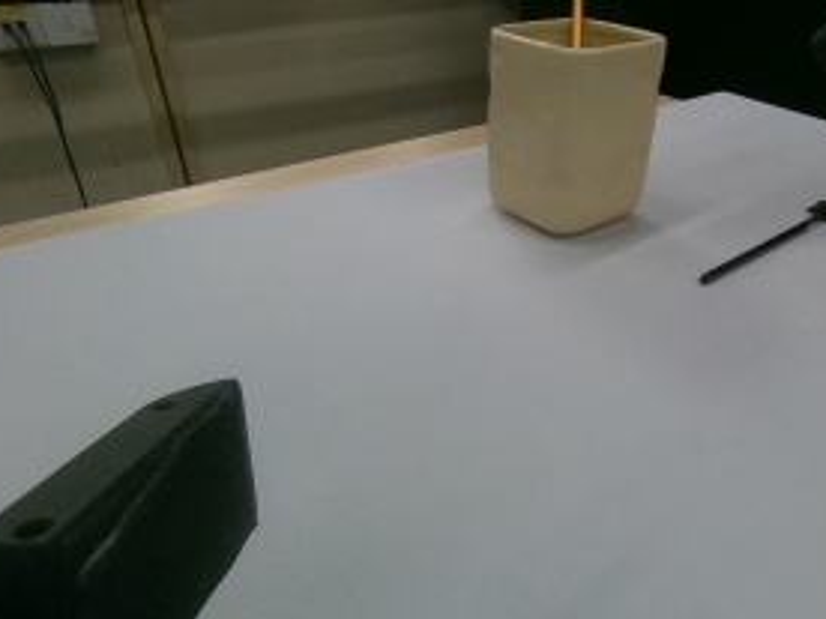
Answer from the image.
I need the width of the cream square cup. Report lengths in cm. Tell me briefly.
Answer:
A gripper closing on the cream square cup needs an opening of about 10.0cm.
